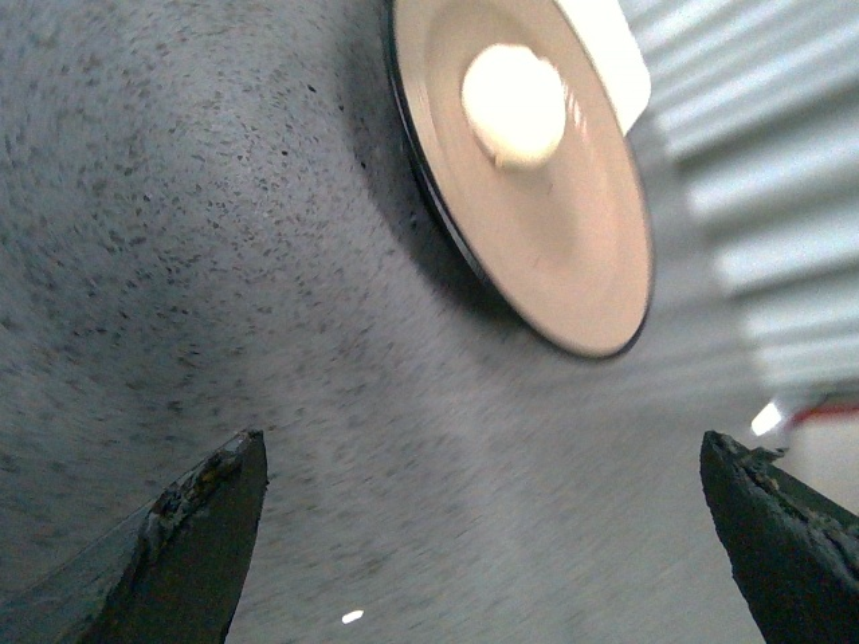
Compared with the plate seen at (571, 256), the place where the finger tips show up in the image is lower.
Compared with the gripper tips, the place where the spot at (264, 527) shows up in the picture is lower.
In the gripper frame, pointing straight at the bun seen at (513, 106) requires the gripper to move up.
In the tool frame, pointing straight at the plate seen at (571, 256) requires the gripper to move down.
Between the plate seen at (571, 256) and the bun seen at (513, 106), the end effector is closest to the bun.
